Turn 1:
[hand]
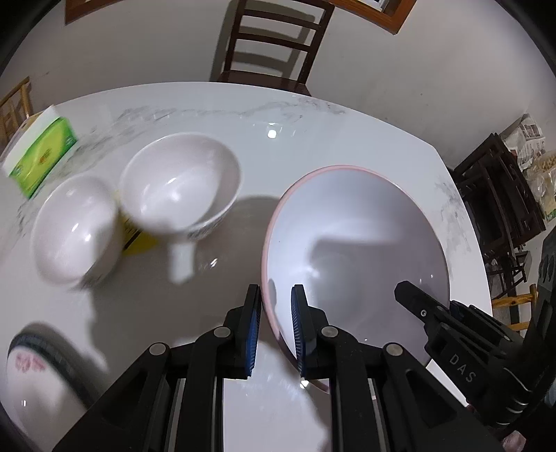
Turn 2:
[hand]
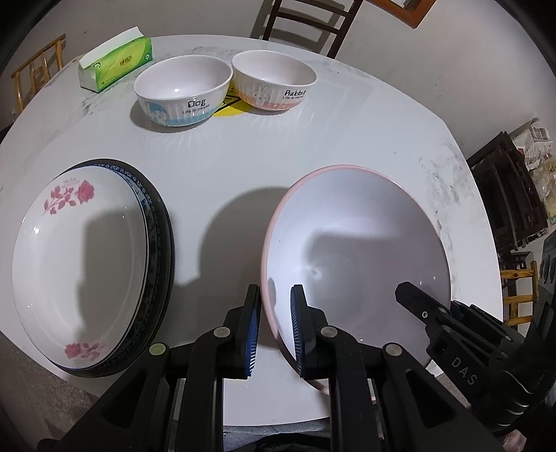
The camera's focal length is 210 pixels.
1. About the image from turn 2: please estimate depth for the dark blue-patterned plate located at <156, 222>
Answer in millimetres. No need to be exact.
144 mm.
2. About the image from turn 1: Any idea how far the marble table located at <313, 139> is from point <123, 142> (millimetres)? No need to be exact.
303 mm.
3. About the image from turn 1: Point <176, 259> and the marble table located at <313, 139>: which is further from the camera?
The marble table located at <313, 139>.
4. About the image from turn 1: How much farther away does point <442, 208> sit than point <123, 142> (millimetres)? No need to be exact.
123 mm.
